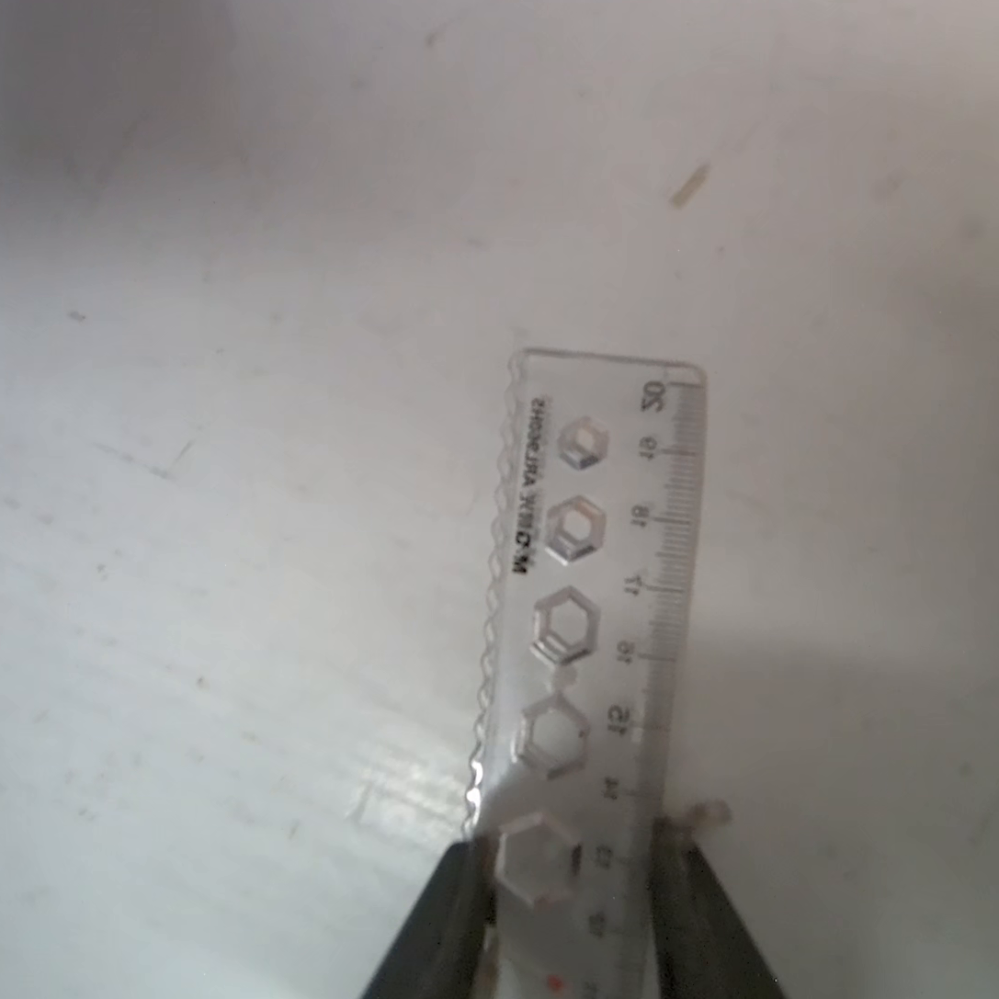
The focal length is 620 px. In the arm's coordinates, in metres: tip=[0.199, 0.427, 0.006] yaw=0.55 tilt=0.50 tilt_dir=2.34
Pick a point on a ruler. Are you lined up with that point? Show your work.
Ruler: pixel (603, 438)
Spot straight below the gripper: (566, 873)
Gap right in the picture ≈ 0.006 m
Gap up in the picture ≈ 0.061 m
Picture right, in the arm's axes = (cos(yaw), sin(yaw)) = (cos(0.55), sin(0.55)) = (0.853, 0.523)
Picture up, in the arm's axes = (-sin(yaw), cos(yaw)) = (-0.523, 0.853)
Move = gap right * picture right + gap up * picture up = 0.006 * (0.853, 0.523) + 0.061 * (-0.523, 0.853) = (-0.027, 0.055) m
Goal = tip + move = (0.199, 0.427) + (-0.027, 0.055) = (0.172, 0.482) m
Length of the move = sqrt((-0.027)^2 + 0.055^2) = 0.061 m
Lined up (within 0.02 m)? 0.061 >= 0.02, so no
